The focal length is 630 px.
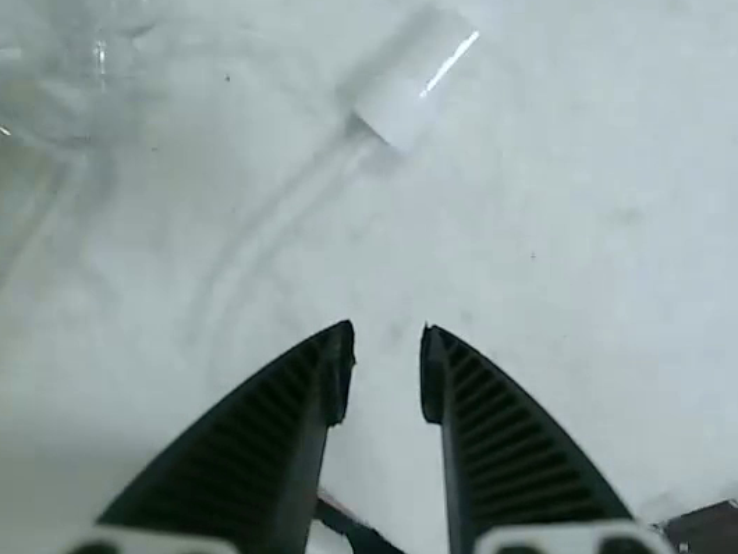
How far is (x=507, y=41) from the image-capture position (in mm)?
206

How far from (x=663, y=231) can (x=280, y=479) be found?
0.185 m

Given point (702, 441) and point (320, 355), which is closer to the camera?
point (320, 355)

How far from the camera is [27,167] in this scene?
0.224m

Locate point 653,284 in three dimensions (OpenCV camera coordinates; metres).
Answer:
(0.108, 0.003, 0.234)

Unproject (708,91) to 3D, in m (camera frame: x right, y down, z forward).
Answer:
(0.116, -0.064, 0.211)

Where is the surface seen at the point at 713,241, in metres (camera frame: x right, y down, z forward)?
(0.128, -0.013, 0.228)

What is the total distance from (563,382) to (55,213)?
201mm

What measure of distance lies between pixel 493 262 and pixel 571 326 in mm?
41

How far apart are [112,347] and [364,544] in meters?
0.134

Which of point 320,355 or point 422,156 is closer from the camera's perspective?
point 320,355

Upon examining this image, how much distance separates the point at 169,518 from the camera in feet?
0.282

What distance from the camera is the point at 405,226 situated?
0.228 metres

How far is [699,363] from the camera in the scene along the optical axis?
245 millimetres

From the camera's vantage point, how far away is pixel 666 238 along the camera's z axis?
22.8 cm

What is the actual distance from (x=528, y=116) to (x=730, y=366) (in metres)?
0.132

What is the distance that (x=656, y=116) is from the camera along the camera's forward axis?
214mm

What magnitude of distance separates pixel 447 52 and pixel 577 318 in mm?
110

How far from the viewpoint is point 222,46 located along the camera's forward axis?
0.686ft

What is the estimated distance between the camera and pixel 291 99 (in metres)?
0.215
